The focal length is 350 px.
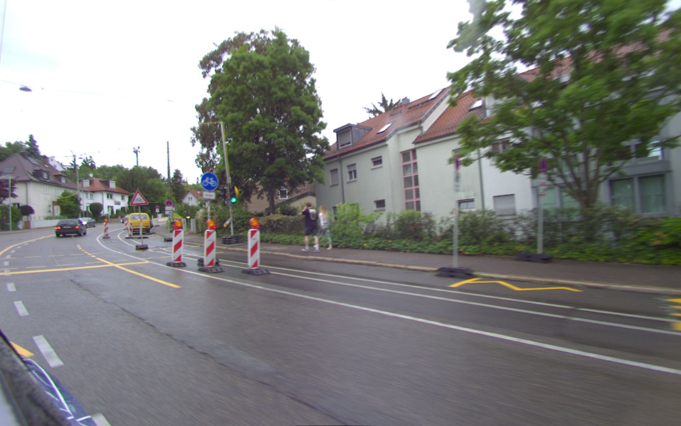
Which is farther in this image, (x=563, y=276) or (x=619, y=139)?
(x=619, y=139)

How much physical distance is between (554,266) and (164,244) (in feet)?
71.1

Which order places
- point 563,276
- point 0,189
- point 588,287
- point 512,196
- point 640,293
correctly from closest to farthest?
point 640,293, point 588,287, point 563,276, point 512,196, point 0,189

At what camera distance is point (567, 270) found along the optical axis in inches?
314

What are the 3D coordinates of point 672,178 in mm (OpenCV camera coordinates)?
(11917, -1151, 12501)

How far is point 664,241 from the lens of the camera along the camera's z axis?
7987 millimetres

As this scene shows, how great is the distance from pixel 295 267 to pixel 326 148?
36.5 ft

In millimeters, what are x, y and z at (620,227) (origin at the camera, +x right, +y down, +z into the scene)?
(6922, 372, 8575)

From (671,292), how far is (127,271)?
12948 mm

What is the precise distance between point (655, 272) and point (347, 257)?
7785 millimetres

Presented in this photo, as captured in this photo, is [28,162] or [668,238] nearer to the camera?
[668,238]

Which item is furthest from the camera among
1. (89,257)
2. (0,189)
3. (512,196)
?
(0,189)

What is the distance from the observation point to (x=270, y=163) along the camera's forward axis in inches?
824

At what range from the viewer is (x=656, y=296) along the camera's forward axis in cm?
605

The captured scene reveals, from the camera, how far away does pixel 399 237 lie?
1323 centimetres

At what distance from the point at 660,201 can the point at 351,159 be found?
16.1m

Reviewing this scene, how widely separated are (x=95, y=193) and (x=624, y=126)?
3387 inches

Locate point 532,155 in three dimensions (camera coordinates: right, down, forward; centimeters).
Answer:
(576, -160, 1030)

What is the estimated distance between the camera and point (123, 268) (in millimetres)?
11423

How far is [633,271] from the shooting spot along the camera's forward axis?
7.43 m

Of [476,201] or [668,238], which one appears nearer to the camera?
[668,238]

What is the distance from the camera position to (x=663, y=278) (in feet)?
21.7

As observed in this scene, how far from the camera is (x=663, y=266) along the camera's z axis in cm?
794
